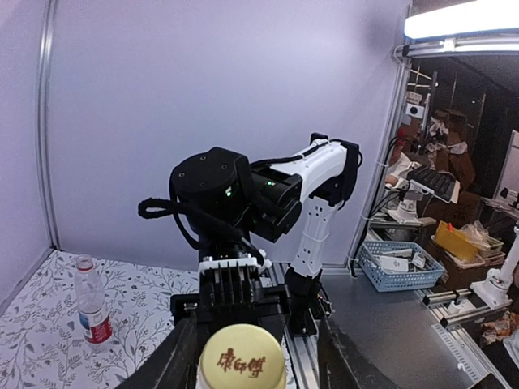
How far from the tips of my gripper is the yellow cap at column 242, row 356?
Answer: 0.5in.
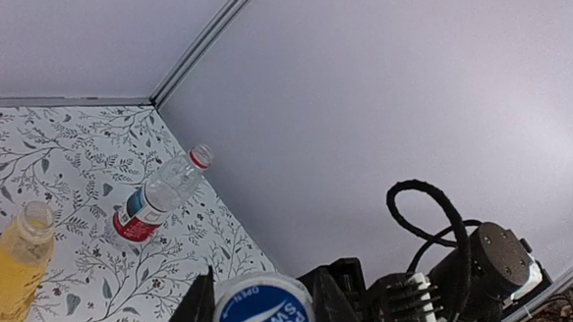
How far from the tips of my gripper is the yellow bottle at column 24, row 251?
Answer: 8.5in.
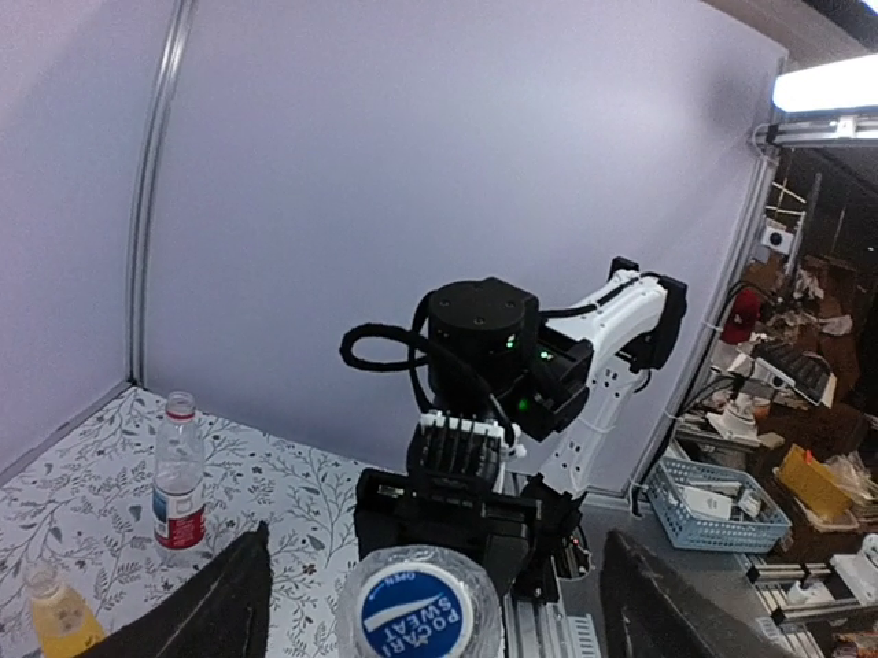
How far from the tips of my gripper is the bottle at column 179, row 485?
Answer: 17.3in.
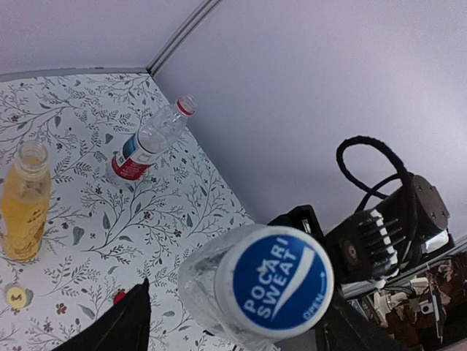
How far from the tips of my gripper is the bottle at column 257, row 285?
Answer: 1.8in.
